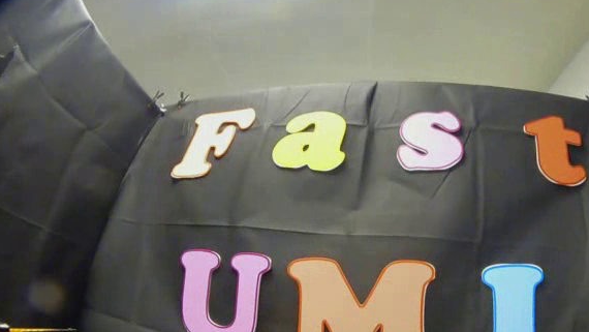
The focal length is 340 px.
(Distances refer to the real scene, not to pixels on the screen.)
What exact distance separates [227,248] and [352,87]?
2.551 feet

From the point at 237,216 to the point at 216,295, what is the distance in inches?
10.30

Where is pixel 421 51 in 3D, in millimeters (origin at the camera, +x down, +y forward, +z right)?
(-963, 2175, 773)

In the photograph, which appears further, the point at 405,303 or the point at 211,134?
the point at 211,134

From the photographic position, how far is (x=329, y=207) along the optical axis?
0.938 m

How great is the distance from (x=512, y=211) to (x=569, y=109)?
64.2 cm

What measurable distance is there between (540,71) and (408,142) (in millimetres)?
1983

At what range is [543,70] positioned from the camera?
2081 millimetres

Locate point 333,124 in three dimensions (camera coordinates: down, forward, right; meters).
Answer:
(-0.159, 1.145, 0.122)

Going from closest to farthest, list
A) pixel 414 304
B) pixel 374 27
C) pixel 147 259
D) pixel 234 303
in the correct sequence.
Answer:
pixel 414 304, pixel 234 303, pixel 147 259, pixel 374 27

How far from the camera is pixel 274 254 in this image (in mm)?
878

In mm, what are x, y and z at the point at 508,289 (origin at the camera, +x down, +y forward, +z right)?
(309, 638, 504)

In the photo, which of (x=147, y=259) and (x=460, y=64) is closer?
(x=147, y=259)

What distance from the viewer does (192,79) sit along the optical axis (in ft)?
8.204

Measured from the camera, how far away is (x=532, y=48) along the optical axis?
1935 mm

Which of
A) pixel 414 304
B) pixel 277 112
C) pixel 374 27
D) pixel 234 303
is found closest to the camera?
pixel 414 304

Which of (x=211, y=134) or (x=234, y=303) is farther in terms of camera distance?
(x=211, y=134)

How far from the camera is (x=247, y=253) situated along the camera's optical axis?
2.952ft

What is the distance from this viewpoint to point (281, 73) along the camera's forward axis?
2.465 meters

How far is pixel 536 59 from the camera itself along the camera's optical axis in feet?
6.596

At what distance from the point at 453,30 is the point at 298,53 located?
1.018 meters

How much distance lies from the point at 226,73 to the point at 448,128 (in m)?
1.890

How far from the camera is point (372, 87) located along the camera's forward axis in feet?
4.049
